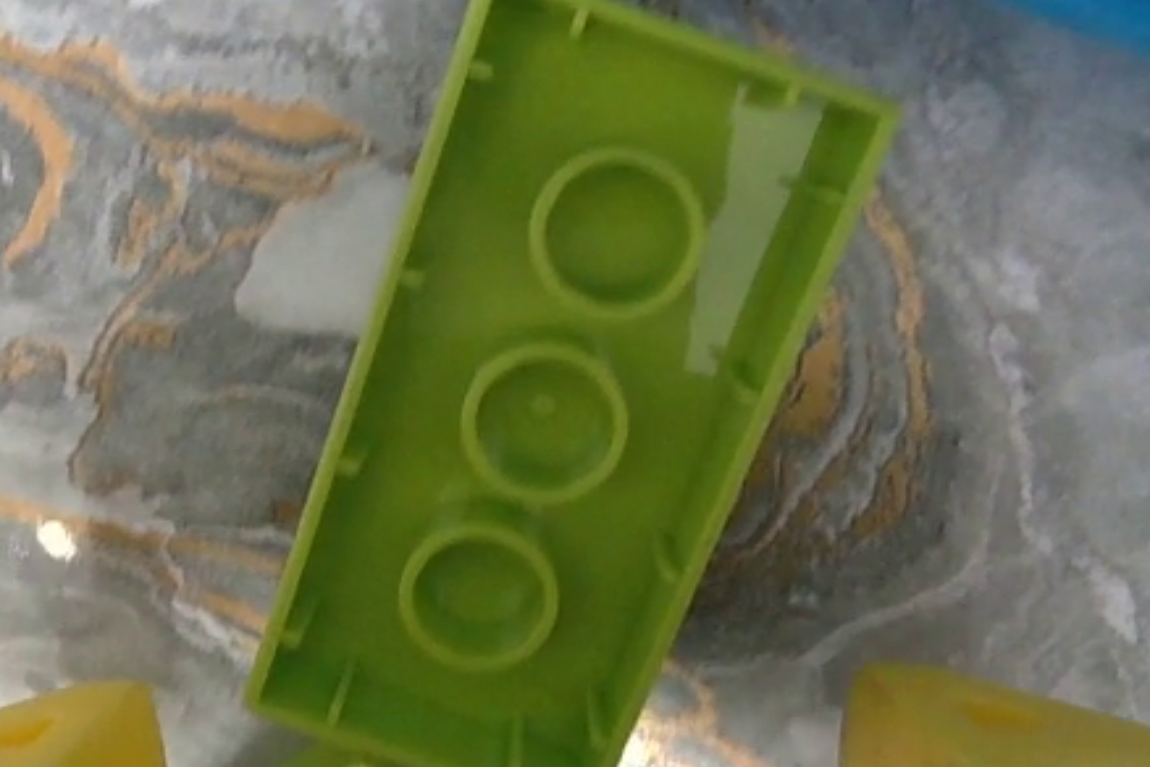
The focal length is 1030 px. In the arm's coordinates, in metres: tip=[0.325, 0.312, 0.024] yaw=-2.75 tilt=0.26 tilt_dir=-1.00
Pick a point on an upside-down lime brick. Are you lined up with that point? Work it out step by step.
Upside-down lime brick: at (581, 489)
Spot straight below the gripper: (501, 720)
Offset right in the image ≈ 0.008 m
Offset up in the image ≈ 0.024 m
Image right, in the arm's axes = (cos(yaw), sin(yaw)) = (cos(-2.75), sin(-2.75)) = (-0.924, -0.382)
Image up, in the arm's axes = (-sin(yaw), cos(yaw)) = (0.382, -0.924)
Move = offset right × image right + offset up × image up = 0.008 × (-0.924, -0.382) + 0.024 × (0.382, -0.924) = (0.002, -0.025) m
New position = tip + move = (0.325, 0.312) + (0.002, -0.025) = (0.327, 0.287) m
Length of the move = √(0.002² + (-0.025)²) = 0.025 m
Lined up (within 0.02 m)? 0.025 ≥ 0.02, so no
